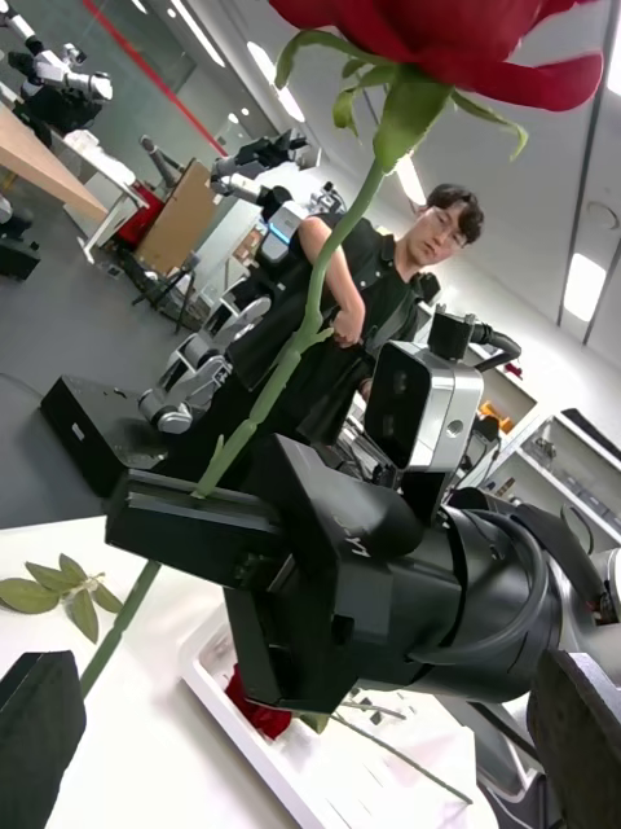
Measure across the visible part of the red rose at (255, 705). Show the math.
True size ≈ 8.2 cm
Edge pixels: (229, 681), (284, 731)
Apparent size = √((284 - 229)² + (731 - 681)²) = 74 px
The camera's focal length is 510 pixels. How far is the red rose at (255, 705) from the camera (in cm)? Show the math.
Distance = focal length × true size / apparent size = 510 × 8.2 / 74 = 56.5 cm
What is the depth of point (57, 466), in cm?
206.5
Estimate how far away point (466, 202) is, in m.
1.471
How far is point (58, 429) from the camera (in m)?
2.219
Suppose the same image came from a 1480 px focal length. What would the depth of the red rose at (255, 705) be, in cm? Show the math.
Distance = focal length × true size / apparent size = 1480 × 8.2 / 74 = 164.0 cm
